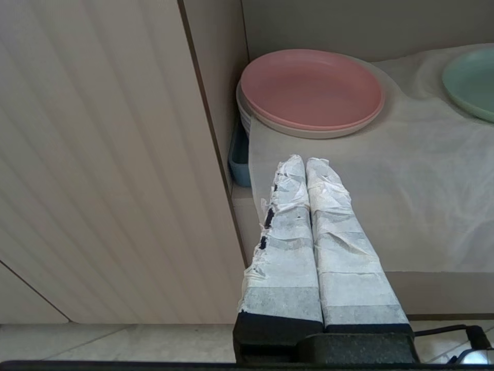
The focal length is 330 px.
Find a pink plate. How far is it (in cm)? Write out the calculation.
Pixel: (311, 90)
Edge pixels: (241, 88), (382, 91)
Apparent size = sqrt((382 - 241)**2 + (91 - 88)**2) = 141 px
True size ~ 19.4 cm
Distance from the camera = focal length * true size / apparent size = 330 * 19.4 / 141 = 45.4 cm
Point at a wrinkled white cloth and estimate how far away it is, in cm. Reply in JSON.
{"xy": [478, 194], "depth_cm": 41.4}
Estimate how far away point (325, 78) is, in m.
0.50
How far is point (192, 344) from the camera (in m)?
0.66
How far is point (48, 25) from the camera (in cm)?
27.1
